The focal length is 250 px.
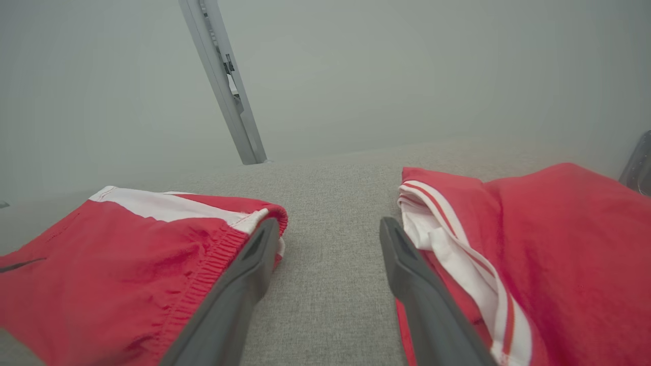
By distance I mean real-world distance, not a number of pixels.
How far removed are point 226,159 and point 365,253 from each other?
62.4 cm

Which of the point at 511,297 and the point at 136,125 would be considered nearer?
the point at 511,297

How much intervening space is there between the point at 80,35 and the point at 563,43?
111.4cm

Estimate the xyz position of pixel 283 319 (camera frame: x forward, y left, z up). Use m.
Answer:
(0.161, 0.027, -0.076)

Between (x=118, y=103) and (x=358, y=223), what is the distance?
0.769 meters

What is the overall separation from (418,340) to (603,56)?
83.6 cm

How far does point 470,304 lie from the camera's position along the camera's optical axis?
12.5 centimetres

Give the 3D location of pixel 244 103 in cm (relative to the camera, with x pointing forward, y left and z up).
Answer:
(63.8, 20.7, 25.1)

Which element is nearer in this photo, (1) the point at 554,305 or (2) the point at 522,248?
(1) the point at 554,305

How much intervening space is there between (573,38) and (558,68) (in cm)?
6.3

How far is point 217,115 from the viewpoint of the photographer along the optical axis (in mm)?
653

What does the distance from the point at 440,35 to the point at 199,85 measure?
0.573m

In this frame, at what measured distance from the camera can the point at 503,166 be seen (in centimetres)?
26.1

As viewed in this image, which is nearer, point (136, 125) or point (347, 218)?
point (347, 218)

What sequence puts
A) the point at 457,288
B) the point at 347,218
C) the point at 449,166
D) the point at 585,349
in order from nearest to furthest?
the point at 585,349 → the point at 457,288 → the point at 347,218 → the point at 449,166

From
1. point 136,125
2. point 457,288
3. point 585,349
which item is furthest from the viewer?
point 136,125

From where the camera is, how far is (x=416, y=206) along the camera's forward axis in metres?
0.201

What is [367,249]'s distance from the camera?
0.199 m

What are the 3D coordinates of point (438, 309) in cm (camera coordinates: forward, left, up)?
(6.9, -3.1, -3.0)

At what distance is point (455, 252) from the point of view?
0.140 meters

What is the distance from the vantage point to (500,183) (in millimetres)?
190

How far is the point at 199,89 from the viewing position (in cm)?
62.3

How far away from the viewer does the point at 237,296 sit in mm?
70
